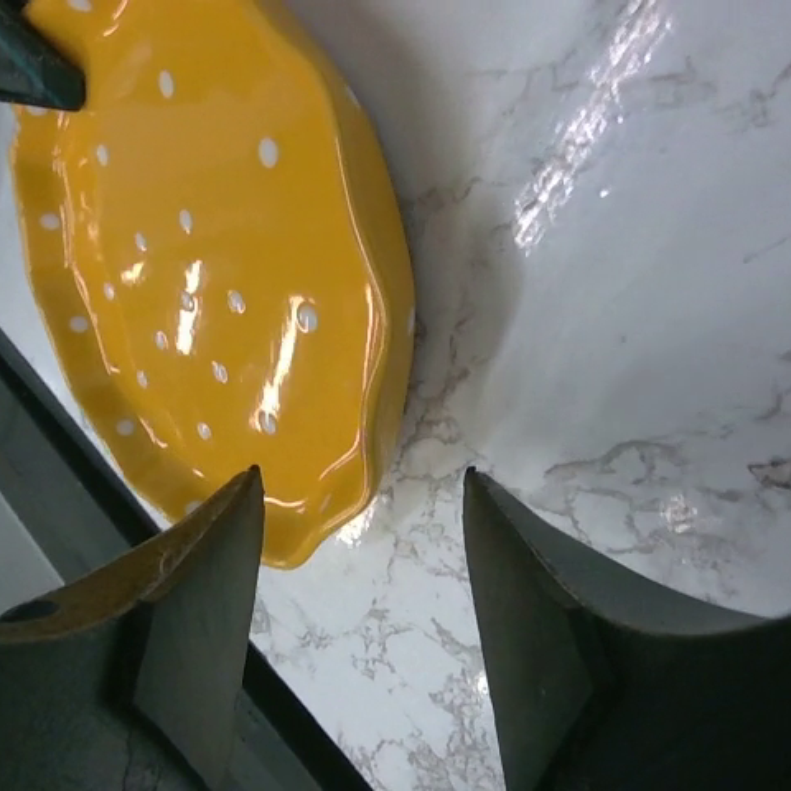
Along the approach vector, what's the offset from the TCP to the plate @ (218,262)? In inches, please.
3.4

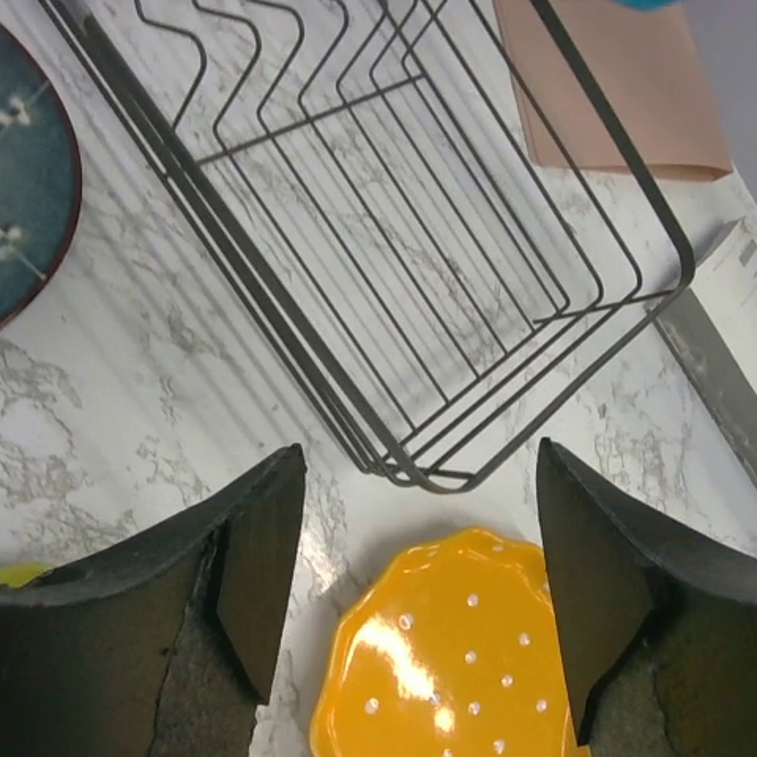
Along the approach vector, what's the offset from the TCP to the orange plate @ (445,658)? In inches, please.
0.9

